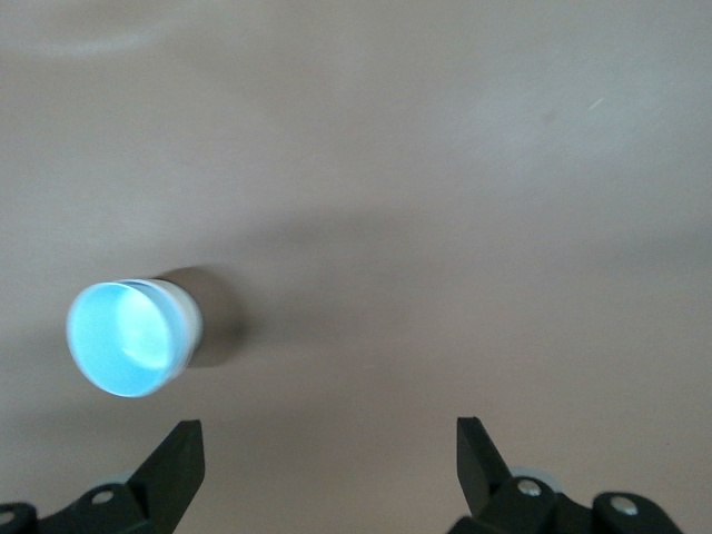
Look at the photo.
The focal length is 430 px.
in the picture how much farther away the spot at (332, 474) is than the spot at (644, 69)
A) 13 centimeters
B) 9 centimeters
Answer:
A) 13 centimeters
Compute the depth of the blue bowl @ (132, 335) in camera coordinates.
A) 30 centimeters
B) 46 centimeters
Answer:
B) 46 centimeters
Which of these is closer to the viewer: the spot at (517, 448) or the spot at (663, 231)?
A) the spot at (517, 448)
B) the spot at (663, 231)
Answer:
B) the spot at (663, 231)
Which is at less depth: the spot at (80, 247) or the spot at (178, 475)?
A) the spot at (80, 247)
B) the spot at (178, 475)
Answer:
B) the spot at (178, 475)
